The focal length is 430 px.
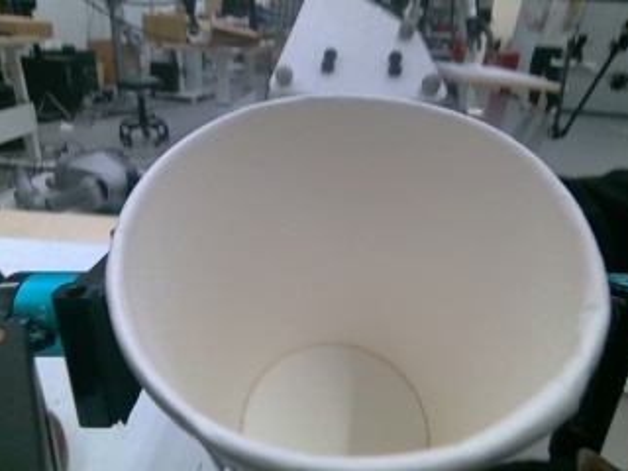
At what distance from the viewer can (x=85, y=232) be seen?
1.699ft

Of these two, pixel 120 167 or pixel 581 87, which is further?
pixel 581 87

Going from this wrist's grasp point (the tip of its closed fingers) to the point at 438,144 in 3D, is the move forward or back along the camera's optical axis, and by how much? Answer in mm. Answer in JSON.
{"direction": "back", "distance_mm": 23}

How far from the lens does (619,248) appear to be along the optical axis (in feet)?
1.01

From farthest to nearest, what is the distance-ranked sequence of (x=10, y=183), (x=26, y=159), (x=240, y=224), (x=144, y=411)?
(x=26, y=159)
(x=10, y=183)
(x=144, y=411)
(x=240, y=224)

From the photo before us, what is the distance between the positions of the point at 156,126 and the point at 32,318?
132.70 inches

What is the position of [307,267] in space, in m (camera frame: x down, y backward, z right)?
(0.008, -0.109, -0.002)

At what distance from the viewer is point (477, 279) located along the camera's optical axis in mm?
90

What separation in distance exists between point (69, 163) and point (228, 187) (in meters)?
2.04

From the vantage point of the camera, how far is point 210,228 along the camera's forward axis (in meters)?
0.09

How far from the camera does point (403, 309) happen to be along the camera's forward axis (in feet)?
0.35

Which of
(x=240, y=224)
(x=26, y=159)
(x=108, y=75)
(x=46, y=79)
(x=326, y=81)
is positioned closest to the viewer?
(x=240, y=224)

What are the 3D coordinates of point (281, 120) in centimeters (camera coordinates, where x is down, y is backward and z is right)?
(-2.6, -9.5, -0.7)

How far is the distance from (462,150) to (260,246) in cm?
4.9

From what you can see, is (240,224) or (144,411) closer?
(240,224)

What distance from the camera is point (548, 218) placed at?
7.6cm

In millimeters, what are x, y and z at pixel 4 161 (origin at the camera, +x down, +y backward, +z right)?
(-416, -2286, -1747)

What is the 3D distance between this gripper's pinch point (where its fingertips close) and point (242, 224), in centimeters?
2.7

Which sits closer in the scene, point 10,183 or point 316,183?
point 316,183

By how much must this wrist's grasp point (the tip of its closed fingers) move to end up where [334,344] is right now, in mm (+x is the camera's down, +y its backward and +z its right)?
(24, -8, 3)

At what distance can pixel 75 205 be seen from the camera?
1732 mm

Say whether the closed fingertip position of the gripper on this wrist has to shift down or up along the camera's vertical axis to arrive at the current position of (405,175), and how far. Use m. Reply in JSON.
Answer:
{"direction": "up", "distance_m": 0.021}

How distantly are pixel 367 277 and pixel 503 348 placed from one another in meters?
0.04

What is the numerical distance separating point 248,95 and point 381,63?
3092mm

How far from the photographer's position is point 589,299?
64 millimetres

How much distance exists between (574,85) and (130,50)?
11.103ft

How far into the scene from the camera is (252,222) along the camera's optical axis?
3.88 inches
